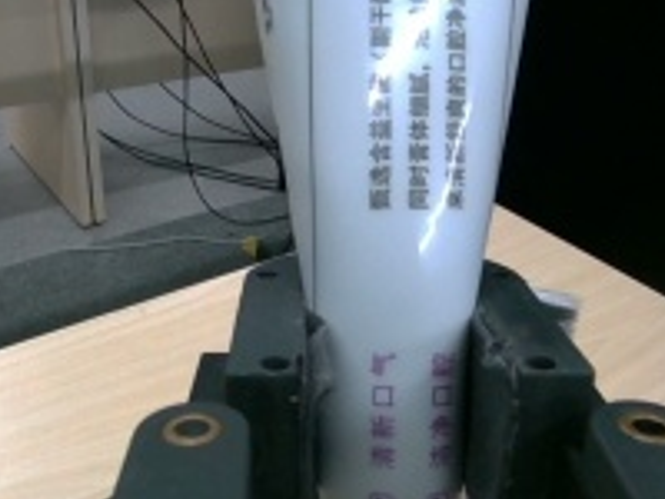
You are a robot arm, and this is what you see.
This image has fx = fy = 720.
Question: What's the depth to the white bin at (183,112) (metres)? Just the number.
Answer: not in this picture

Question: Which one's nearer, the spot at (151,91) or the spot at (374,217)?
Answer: spot at (374,217)

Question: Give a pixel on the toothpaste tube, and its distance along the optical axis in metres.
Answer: (397,181), 0.08 metres

